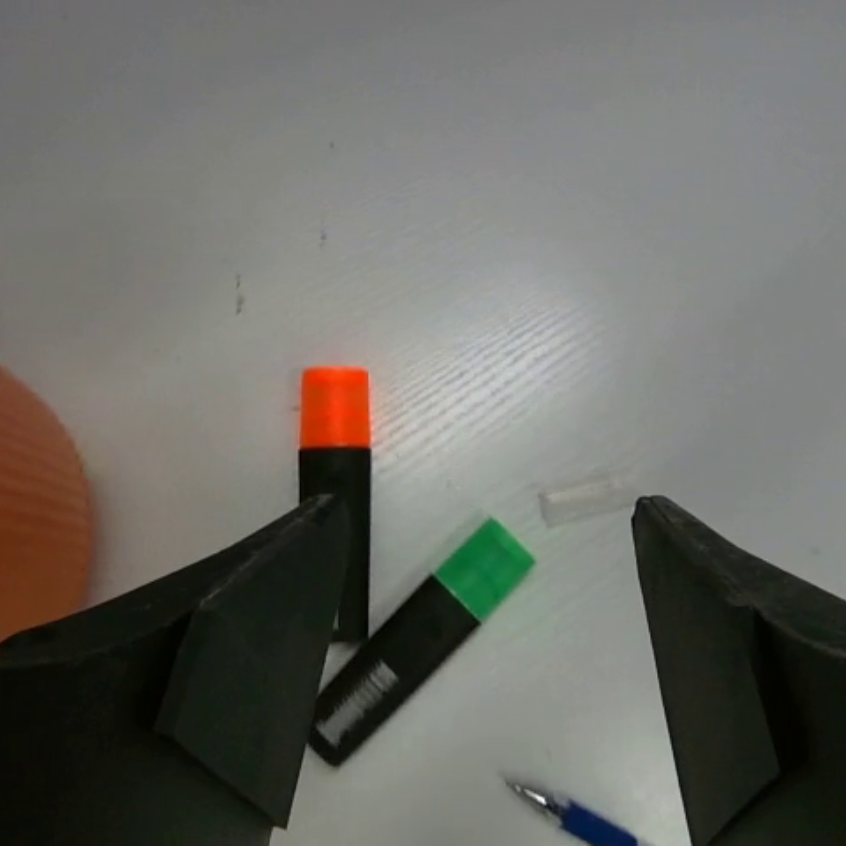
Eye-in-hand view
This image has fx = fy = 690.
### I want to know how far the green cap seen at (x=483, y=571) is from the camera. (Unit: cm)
That's 26.0 centimetres.

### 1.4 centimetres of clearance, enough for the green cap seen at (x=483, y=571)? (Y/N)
N

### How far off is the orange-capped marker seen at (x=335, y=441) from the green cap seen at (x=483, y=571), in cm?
About 7.5 centimetres apart.

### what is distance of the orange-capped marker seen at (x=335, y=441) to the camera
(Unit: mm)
262 millimetres or so.

